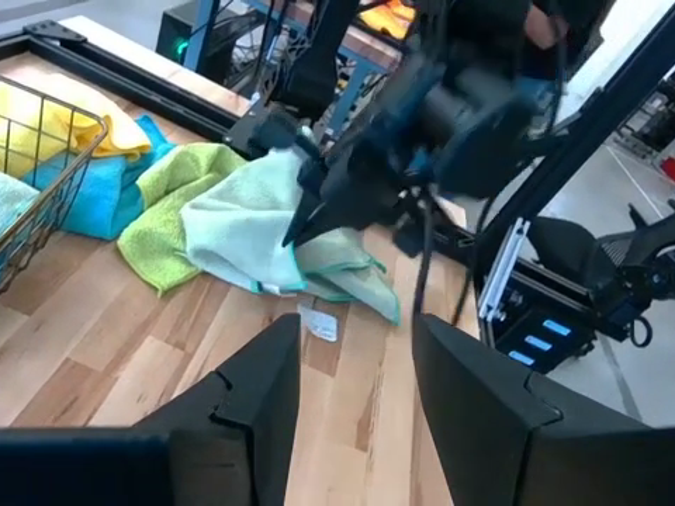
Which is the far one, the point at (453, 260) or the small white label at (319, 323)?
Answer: point at (453, 260)
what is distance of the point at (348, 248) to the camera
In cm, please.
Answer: 53.8
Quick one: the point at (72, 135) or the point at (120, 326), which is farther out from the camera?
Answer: point at (72, 135)
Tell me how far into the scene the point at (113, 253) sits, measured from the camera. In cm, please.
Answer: 44.3
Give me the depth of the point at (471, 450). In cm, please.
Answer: 7.6
